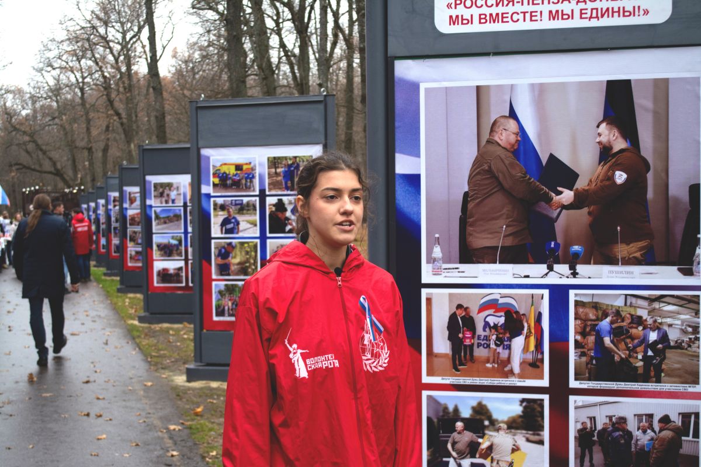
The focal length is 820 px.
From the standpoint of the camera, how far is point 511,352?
3400 millimetres

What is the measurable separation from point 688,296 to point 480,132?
1.05 meters

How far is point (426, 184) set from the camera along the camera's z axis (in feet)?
11.2

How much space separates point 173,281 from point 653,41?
38.1 ft

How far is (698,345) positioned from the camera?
3.26m

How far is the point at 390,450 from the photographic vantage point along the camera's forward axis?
274 centimetres

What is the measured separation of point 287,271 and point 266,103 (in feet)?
20.7

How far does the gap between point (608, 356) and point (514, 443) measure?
1.73ft

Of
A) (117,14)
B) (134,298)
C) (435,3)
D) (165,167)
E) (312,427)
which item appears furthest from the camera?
(117,14)

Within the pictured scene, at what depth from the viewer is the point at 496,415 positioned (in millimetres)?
3412

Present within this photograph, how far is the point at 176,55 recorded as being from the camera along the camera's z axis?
3100 centimetres

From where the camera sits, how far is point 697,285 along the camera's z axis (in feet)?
10.6

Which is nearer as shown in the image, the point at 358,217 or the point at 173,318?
the point at 358,217

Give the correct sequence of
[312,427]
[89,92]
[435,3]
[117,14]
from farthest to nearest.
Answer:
[89,92], [117,14], [435,3], [312,427]

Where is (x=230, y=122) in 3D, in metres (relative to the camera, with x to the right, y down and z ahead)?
(-1.31, -1.20, 8.94)

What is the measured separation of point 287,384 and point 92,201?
115ft

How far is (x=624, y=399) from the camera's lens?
11.0 ft

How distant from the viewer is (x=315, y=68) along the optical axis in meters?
30.0

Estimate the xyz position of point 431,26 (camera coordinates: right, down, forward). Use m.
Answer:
(0.33, -0.85, 3.36)

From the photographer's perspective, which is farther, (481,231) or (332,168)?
(481,231)

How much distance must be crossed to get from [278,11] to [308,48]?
4.47ft

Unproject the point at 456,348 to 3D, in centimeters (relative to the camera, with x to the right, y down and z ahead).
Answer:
(44, 48, 343)

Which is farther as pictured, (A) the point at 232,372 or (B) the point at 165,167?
(B) the point at 165,167
